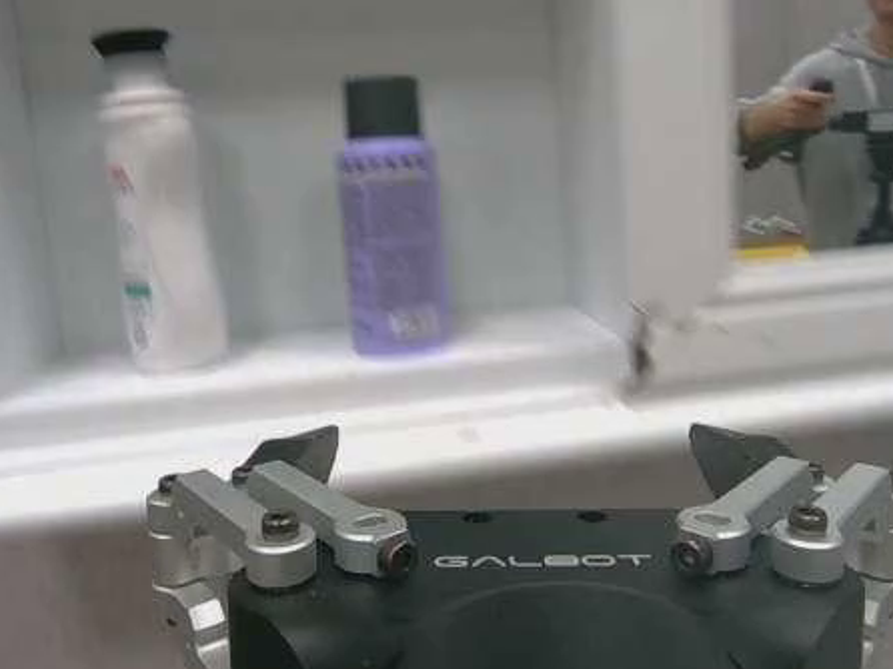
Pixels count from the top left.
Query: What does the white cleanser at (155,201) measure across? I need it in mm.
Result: ~34 millimetres
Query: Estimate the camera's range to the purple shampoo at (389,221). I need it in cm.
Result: ~32.8 centimetres
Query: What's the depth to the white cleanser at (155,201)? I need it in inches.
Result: ~12.6 inches
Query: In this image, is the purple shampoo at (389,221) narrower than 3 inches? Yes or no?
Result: yes
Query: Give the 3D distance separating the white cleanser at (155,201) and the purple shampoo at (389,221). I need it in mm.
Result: ~95 millimetres
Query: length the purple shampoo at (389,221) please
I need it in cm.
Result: ~11.7 centimetres
